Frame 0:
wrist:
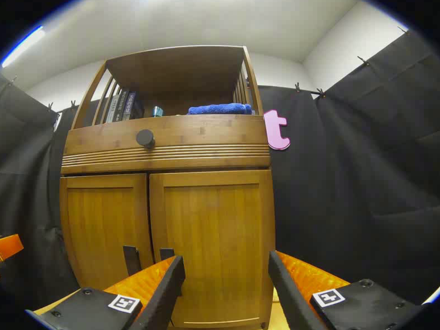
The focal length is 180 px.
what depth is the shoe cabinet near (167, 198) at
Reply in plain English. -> It's 14.2 inches away.
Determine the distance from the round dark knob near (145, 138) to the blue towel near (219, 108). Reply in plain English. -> roughly 8.7 inches
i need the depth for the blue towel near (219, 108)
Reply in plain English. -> That's 18.3 inches.
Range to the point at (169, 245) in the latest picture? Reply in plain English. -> I'd say 13.4 inches.
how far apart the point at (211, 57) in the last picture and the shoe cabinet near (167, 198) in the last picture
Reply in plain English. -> Approximately 28.1 inches.
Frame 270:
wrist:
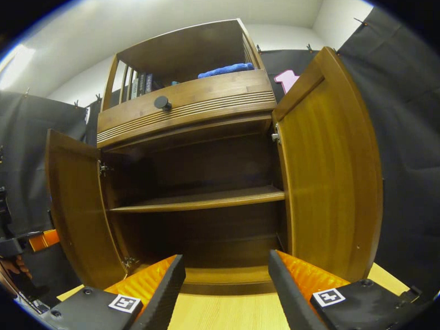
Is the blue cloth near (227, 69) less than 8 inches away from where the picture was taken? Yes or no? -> no
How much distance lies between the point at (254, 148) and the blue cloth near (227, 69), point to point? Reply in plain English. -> It comes to 17.4 inches.
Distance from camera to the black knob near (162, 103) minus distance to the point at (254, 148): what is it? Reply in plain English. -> About -15.1 inches.
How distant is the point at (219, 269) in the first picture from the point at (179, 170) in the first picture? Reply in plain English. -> It comes to 10.8 inches.
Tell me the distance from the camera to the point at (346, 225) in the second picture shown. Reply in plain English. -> 6.0 inches or so.
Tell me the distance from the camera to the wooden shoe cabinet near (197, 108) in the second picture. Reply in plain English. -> 17.8 inches or so.
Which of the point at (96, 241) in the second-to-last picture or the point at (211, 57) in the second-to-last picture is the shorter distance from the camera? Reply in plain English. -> The nearer one is the point at (96, 241) in the second-to-last picture.
